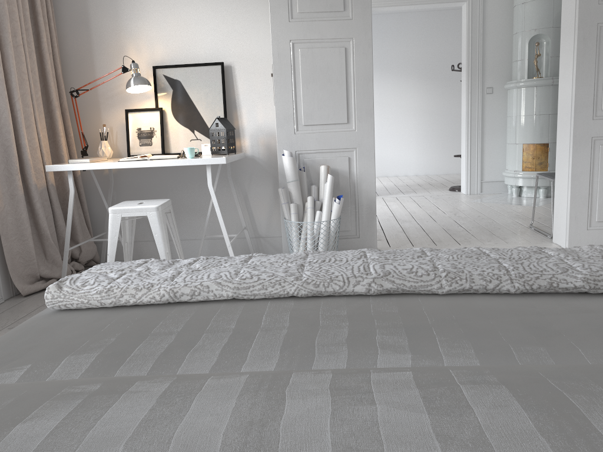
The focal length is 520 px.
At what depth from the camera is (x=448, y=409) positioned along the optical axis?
551mm

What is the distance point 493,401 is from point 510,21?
6.64m

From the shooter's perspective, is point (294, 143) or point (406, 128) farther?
point (406, 128)

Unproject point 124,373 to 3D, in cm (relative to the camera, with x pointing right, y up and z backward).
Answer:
(-28, -24, -84)

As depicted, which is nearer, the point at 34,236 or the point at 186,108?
the point at 34,236

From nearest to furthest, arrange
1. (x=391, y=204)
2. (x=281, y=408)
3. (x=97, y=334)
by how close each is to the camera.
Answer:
1. (x=281, y=408)
2. (x=97, y=334)
3. (x=391, y=204)

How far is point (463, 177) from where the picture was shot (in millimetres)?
6711

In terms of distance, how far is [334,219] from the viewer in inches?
129

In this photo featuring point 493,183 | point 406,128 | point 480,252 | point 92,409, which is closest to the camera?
point 92,409

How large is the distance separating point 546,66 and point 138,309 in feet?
19.5

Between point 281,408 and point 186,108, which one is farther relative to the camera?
point 186,108

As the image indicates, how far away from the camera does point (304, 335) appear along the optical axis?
3.01 feet

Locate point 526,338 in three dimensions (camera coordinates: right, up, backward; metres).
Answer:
(0.38, -0.19, -0.87)

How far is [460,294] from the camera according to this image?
3.59ft

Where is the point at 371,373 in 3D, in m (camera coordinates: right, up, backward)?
(0.09, -0.19, -0.67)

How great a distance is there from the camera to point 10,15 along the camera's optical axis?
3096mm

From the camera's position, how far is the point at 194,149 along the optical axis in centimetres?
310

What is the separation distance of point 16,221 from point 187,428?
301 cm

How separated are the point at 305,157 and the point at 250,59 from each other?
776mm

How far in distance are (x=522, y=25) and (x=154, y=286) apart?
5967mm

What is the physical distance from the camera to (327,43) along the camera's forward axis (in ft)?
11.3

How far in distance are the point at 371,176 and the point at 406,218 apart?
1679 mm

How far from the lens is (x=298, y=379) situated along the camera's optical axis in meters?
0.66
